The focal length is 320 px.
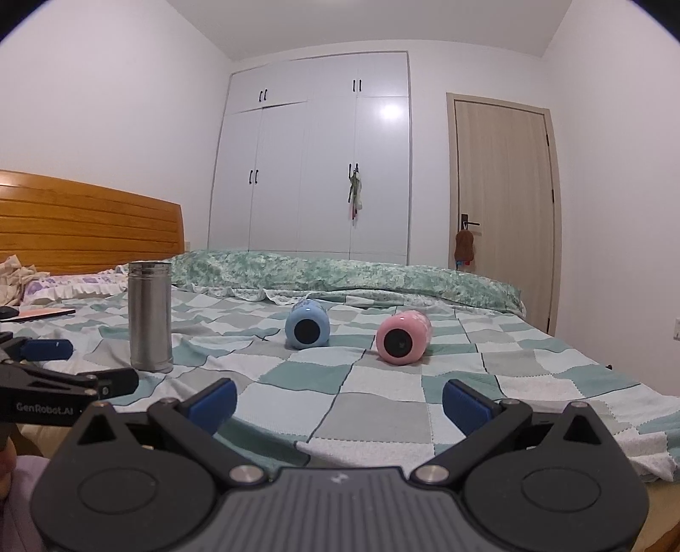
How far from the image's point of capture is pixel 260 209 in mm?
2470

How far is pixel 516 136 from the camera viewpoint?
198.0cm

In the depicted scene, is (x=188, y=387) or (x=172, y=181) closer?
(x=188, y=387)

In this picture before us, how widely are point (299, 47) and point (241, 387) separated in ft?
10.52

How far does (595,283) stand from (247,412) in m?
2.16

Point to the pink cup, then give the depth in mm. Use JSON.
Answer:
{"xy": [403, 336], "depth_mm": 480}

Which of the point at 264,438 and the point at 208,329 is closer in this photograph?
the point at 264,438

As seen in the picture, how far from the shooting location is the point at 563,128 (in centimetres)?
175.6

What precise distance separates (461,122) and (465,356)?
2.32 metres

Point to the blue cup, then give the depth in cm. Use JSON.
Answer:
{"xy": [307, 324], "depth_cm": 55.2}

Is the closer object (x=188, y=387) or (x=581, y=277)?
(x=188, y=387)

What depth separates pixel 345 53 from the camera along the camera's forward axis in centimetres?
216.9

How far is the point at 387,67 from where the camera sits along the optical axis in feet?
6.95

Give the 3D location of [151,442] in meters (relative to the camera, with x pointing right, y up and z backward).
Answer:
(-0.056, -0.040, -0.074)

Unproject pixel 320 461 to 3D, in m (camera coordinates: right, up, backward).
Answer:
(-0.016, -0.112, -0.208)

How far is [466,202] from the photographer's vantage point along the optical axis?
2139 millimetres

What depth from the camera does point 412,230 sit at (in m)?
2.24

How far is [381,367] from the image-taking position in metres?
0.46

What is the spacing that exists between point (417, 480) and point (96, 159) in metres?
2.14
